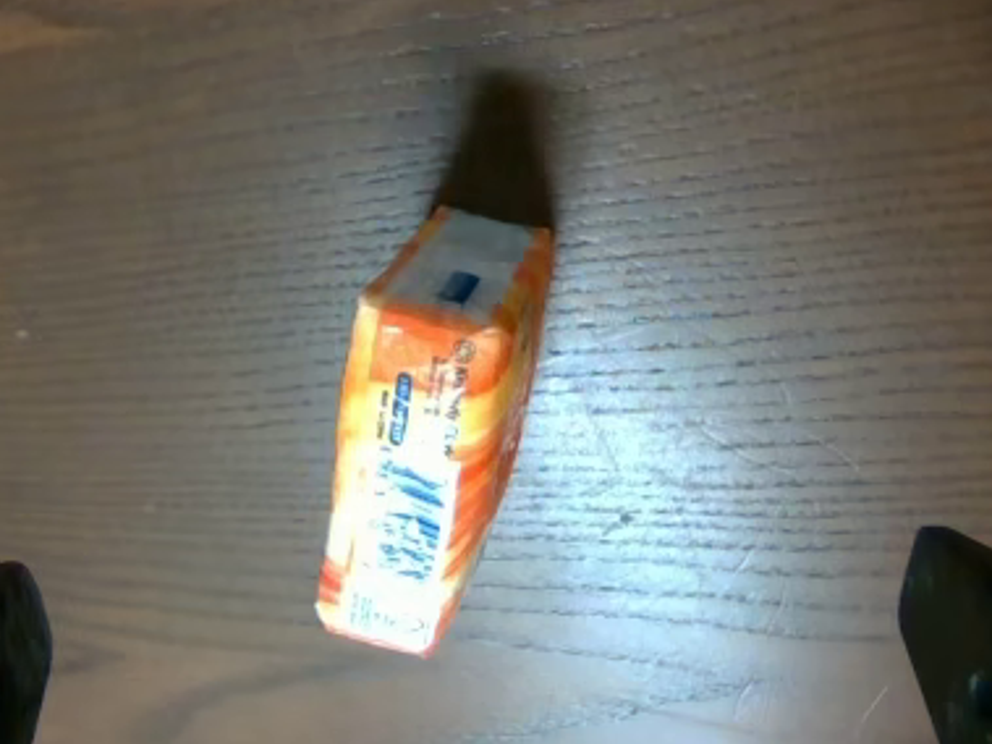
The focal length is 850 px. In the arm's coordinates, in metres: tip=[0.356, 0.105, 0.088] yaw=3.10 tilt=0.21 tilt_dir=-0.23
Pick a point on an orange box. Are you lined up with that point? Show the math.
Orange box: pixel (441, 368)
Spot straight below the gripper: (519, 394)
Gap right in the image ≈ -0.012 m
Gap up in the image ≈ 0.008 m
Image right, in the arm's axes = (cos(yaw), sin(yaw)) = (cos(3.10), sin(3.10)) = (-0.999, 0.042)
Image up, in the arm's axes = (-sin(yaw), cos(yaw)) = (-0.042, -0.999)
Move = gap right * image right + gap up * image up = -0.012 * (-0.999, 0.042) + 0.008 * (-0.042, -0.999) = (0.012, -0.008) m
Target = tip + move = (0.356, 0.105) + (0.012, -0.008) = (0.368, 0.097) m
Length of the move = sqrt(0.012^2 + (-0.008)^2) = 0.014 m
Lined up (within 0.02 m)? 0.014 < 0.02, so yes
